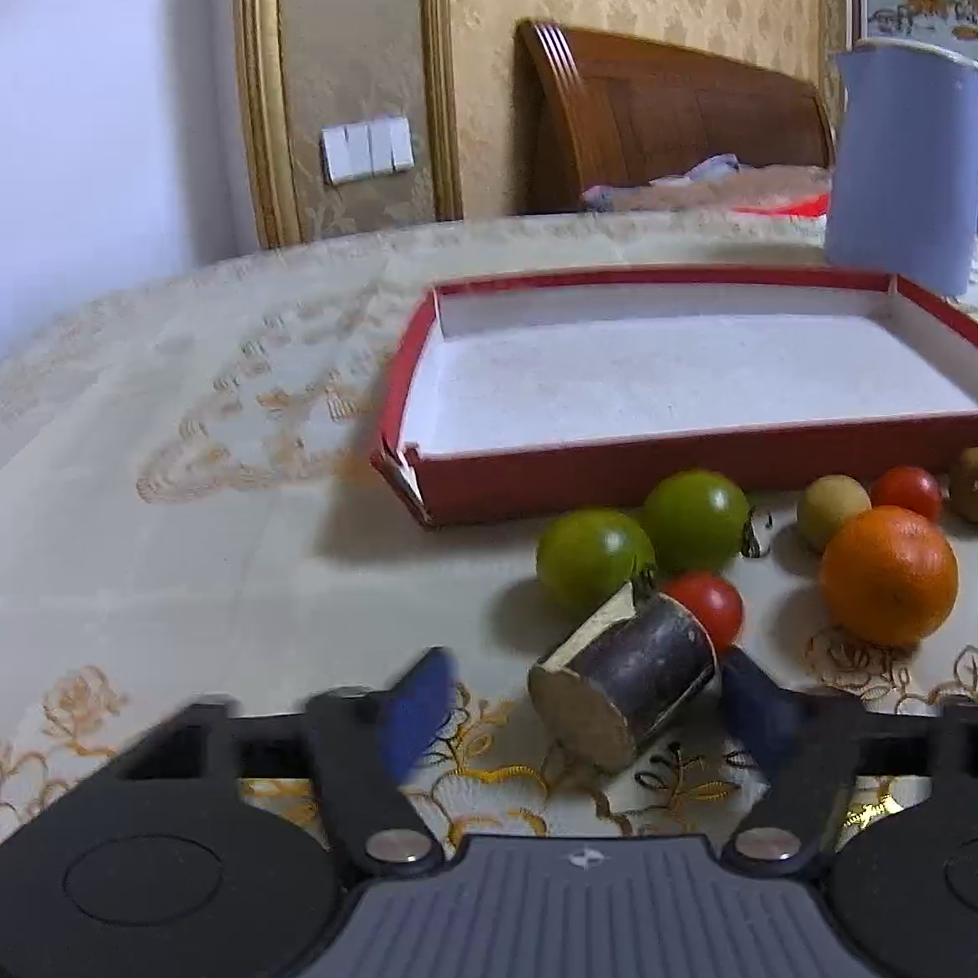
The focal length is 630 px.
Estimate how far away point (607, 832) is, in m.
0.130
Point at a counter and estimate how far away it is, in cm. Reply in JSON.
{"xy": [170, 539], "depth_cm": 21.7}
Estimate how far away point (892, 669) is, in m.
0.166
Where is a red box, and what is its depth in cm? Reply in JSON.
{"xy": [725, 454], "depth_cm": 21.6}
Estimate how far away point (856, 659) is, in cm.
17.0
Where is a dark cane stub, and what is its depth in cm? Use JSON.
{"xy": [623, 690], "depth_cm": 13.2}
